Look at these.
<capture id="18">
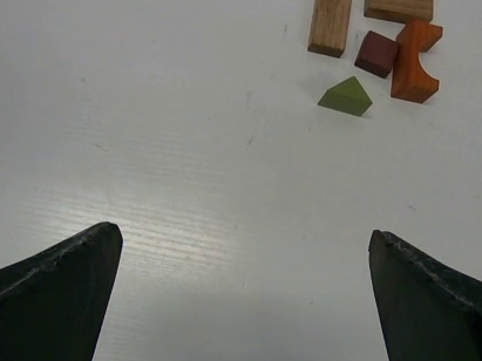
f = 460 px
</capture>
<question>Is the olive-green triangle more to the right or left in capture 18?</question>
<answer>Right</answer>
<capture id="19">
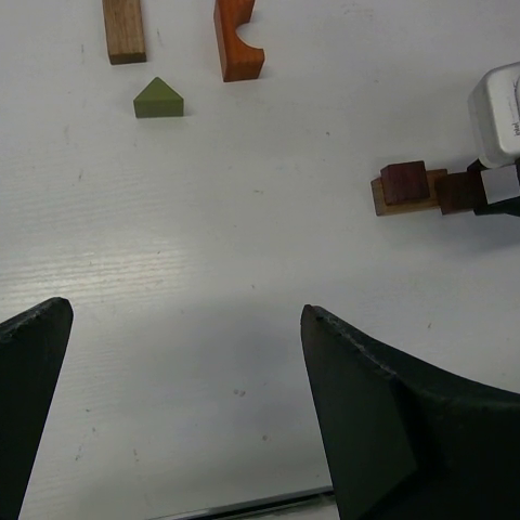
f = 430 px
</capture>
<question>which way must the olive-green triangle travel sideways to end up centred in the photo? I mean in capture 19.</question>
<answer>Right</answer>
